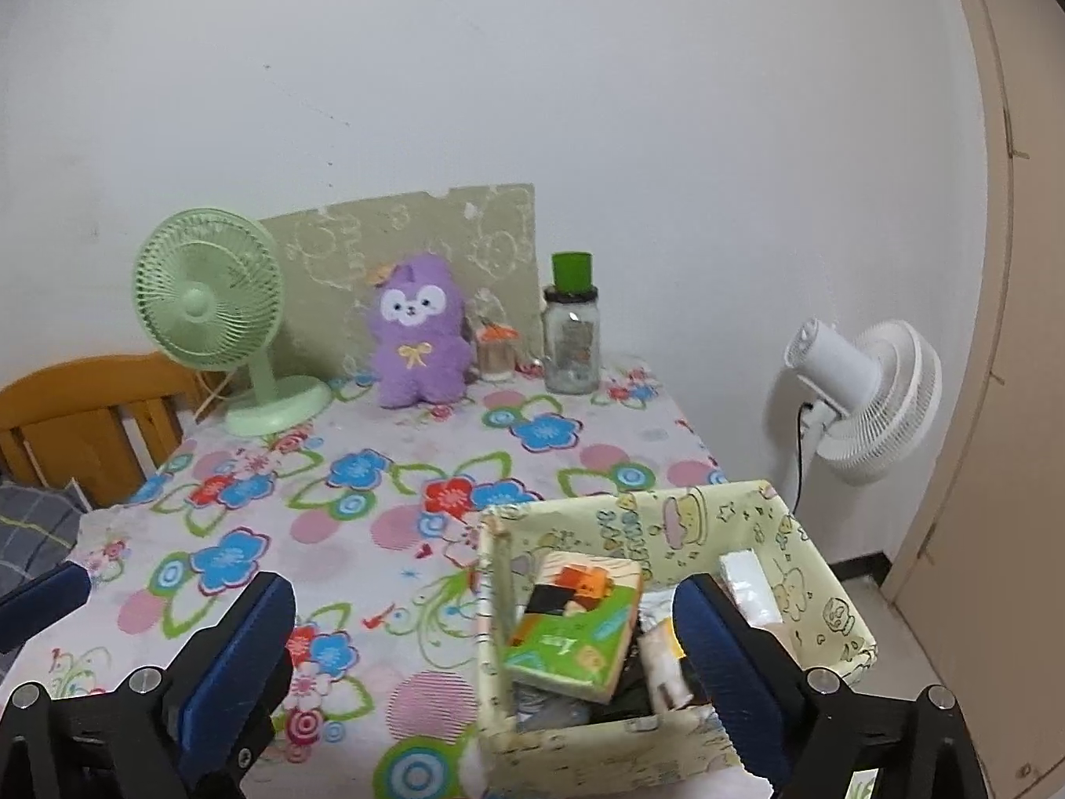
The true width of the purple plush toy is 12.4 centimeters.
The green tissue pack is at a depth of 21.2 centimeters.
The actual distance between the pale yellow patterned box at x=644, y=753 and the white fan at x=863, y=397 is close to 69.4 centimeters.
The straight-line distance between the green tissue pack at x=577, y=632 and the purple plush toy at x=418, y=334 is 49.3 centimeters.
